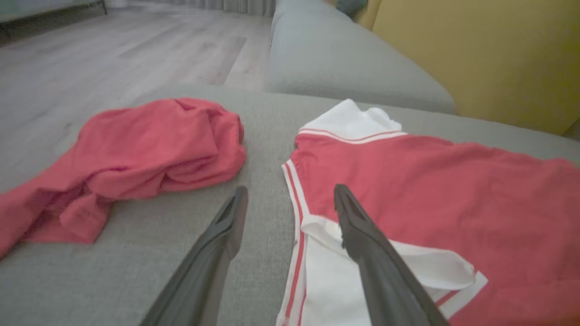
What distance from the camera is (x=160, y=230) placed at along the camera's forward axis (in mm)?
182

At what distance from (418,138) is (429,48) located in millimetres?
792

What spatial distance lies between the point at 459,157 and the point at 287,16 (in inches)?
51.39

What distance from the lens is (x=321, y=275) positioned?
0.17 meters

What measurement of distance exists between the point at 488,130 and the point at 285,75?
464 millimetres

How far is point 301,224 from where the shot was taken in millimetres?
192

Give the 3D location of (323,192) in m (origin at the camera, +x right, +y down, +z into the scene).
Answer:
(0.034, 0.020, 0.224)

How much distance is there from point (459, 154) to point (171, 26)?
2608 millimetres

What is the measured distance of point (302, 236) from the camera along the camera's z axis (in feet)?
0.62

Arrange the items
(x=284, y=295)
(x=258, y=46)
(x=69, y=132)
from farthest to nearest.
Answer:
(x=258, y=46) → (x=69, y=132) → (x=284, y=295)

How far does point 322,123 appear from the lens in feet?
1.03

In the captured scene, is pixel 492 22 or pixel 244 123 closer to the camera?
pixel 244 123

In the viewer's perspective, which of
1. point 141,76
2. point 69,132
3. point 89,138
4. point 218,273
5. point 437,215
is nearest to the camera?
point 218,273

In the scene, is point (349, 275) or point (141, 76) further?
point (141, 76)

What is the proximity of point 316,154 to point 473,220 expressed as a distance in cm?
17.3

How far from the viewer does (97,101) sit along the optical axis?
38.52 inches

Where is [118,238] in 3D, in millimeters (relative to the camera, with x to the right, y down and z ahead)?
(-139, 53, 174)

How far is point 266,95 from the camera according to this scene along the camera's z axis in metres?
0.40

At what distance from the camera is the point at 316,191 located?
0.22m

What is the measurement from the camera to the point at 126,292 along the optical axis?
5.90 inches

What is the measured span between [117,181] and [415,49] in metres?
1.14

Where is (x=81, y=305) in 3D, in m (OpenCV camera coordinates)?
(-0.141, 0.090, 0.141)

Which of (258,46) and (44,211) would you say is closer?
(44,211)
